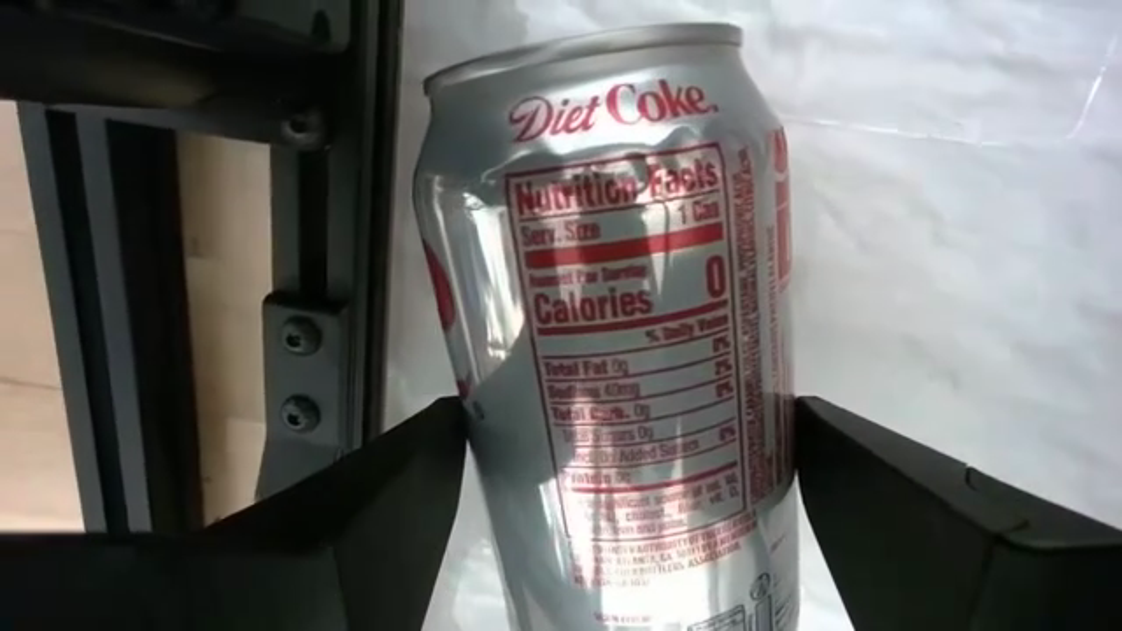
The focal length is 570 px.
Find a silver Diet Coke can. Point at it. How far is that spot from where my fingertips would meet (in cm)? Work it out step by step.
Where the fingertips would meet: pixel (618, 421), depth ≈ 11.0 cm
Silver Diet Coke can: pixel (614, 333), depth ≈ 7.9 cm
Forward = object depth - fingertip depth = 7.9 - 11.0 = -3.1 cm
Right of the fingertips ≈ -0.3 cm
Down from the fingertips ≈ -1.7 cm
Straight-line distance = √(forward² + right² + down²) = √((-3.1)² + (-0.3)² + (-1.7)²) = 3.5 cm
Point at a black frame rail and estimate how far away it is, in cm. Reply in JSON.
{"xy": [325, 263], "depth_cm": 12.5}
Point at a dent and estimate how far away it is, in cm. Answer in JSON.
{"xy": [460, 305], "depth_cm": 8.6}
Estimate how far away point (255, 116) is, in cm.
10.0
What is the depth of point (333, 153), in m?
0.115
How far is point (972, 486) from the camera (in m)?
0.069
